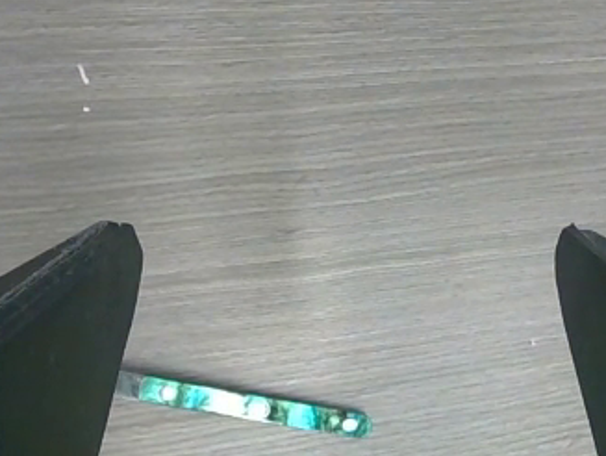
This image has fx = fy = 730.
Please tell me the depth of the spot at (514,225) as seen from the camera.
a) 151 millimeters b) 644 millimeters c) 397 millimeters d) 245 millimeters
c
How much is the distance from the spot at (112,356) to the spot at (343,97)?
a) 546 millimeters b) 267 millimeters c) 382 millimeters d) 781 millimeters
b
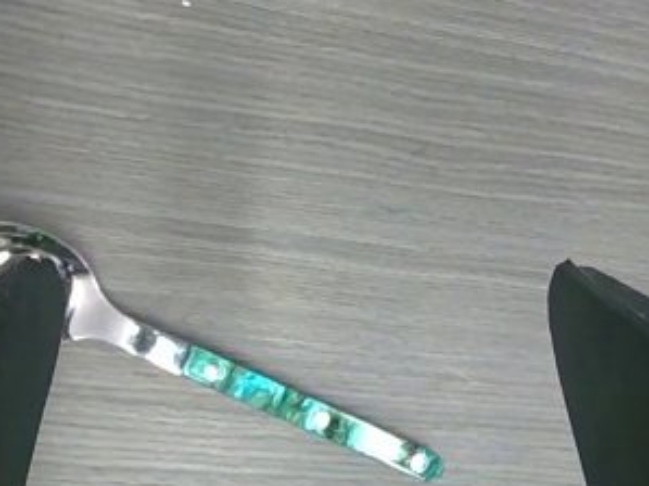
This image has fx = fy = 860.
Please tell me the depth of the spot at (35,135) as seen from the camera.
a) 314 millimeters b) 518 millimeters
a
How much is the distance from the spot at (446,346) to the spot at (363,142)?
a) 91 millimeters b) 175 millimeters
a
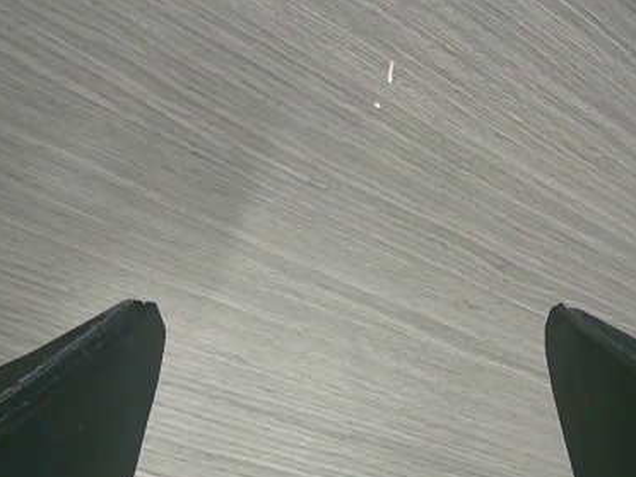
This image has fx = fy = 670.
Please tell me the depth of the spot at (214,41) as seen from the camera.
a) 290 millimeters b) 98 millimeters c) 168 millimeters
a
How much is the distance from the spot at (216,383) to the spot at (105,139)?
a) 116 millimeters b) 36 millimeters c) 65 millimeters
a
